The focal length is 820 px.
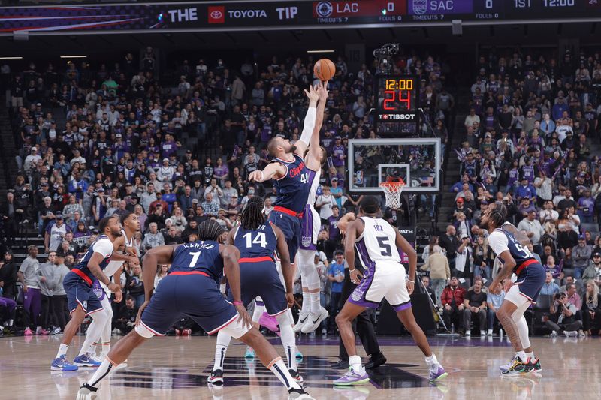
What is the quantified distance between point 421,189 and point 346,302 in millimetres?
8426

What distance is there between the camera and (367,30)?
86.1 ft

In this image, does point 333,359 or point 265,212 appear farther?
point 265,212

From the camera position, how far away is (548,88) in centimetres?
2381

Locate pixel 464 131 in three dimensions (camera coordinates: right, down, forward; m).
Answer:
(4.89, -2.04, 24.45)

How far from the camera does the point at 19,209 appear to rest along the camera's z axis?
21.8 metres

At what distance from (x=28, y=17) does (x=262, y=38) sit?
298 inches

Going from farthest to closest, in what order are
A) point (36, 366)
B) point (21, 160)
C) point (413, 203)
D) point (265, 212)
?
point (21, 160)
point (413, 203)
point (265, 212)
point (36, 366)

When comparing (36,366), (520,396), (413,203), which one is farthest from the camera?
(413,203)

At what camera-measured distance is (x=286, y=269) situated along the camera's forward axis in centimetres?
834

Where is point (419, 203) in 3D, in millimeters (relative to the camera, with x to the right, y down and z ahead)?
(2965, 94, 20422)

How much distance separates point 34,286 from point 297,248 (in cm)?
1022

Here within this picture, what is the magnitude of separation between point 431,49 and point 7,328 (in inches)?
676

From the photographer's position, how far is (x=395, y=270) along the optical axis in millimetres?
8750

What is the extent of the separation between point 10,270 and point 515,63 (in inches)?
624

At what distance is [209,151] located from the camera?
25250mm

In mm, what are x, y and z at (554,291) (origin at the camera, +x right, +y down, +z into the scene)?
(5232, 1886, 16875)

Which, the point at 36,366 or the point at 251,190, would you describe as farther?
the point at 251,190

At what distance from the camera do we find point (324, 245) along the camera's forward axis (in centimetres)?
1858

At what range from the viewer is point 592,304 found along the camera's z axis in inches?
653

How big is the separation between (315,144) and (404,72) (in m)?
15.9

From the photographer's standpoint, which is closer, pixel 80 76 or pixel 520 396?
pixel 520 396

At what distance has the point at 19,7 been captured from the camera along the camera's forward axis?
999 inches
